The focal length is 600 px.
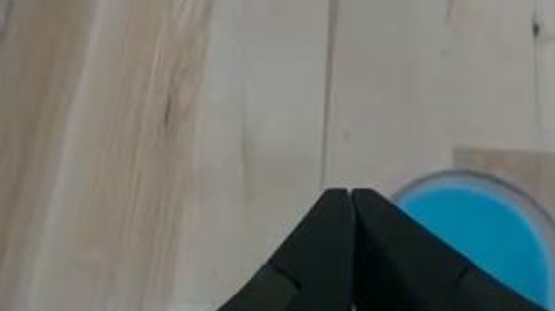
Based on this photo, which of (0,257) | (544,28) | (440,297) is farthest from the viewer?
(544,28)

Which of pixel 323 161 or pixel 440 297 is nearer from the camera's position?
pixel 440 297

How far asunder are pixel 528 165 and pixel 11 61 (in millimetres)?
192

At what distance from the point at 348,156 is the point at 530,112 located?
68 mm

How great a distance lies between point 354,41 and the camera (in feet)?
0.73

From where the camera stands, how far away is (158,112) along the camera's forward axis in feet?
0.70

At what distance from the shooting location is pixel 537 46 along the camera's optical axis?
0.22m

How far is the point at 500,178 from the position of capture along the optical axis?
7.98 inches

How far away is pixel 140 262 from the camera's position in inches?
7.75

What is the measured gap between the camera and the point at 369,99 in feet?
0.70

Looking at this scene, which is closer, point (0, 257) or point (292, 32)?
point (0, 257)

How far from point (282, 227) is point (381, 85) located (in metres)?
0.06

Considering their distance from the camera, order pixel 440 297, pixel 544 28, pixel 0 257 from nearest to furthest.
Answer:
pixel 440 297, pixel 0 257, pixel 544 28

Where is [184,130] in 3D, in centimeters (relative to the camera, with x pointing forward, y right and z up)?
(21.2, -3.3, 0.9)

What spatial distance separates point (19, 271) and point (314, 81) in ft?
0.39

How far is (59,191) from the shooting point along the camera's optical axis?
20.6 cm

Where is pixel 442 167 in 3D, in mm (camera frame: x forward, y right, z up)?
(205, 57, -4)

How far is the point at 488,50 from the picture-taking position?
0.22m

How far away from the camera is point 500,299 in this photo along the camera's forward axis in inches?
2.60

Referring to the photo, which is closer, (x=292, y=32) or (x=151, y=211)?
(x=151, y=211)

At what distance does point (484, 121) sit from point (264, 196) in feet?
0.27

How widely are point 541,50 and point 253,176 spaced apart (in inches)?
4.68

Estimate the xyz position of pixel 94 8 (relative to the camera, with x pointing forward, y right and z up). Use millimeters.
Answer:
(231, -71, 58)
